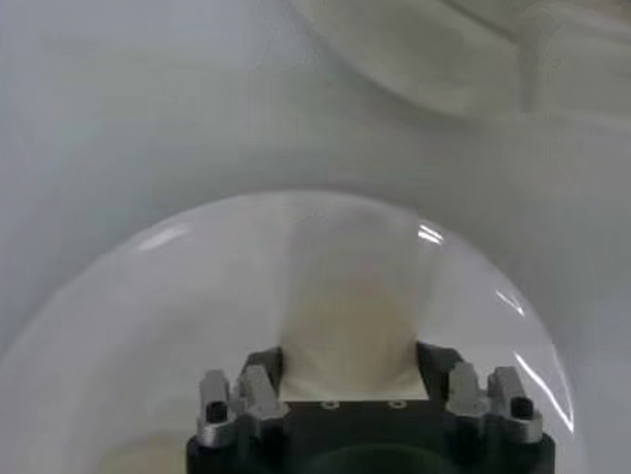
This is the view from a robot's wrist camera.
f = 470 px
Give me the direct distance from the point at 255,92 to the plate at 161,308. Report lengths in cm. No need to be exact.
12
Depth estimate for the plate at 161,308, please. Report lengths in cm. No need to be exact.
23
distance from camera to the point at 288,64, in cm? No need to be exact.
25
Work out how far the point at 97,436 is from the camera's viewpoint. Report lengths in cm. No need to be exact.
23
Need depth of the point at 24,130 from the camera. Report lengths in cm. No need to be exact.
23
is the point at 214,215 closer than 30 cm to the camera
Yes
